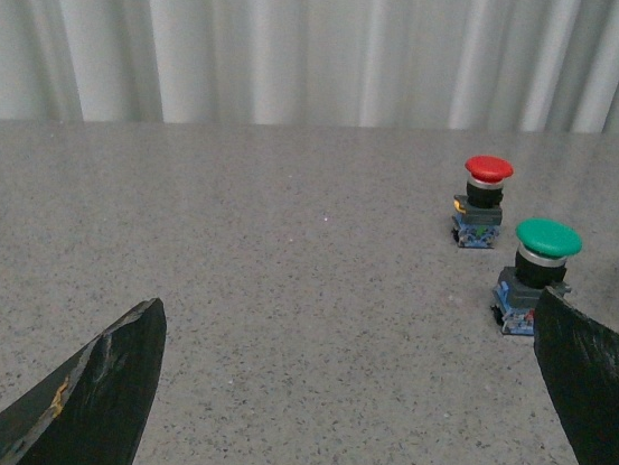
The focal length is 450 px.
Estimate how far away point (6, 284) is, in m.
0.344
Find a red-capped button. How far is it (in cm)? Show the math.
Position in the image: (486, 168)
Edge pixels: (467, 168), (512, 168)
Apparent size = 512 - 467 = 45 px
Actual size ≈ 3.5 cm
Depth = focal length × actual size / apparent size = 450 × 3.5 / 45 = 35.0 cm
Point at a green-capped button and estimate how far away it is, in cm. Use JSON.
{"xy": [551, 239], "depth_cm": 28.1}
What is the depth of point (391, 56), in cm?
64.4
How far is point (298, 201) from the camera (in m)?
0.470
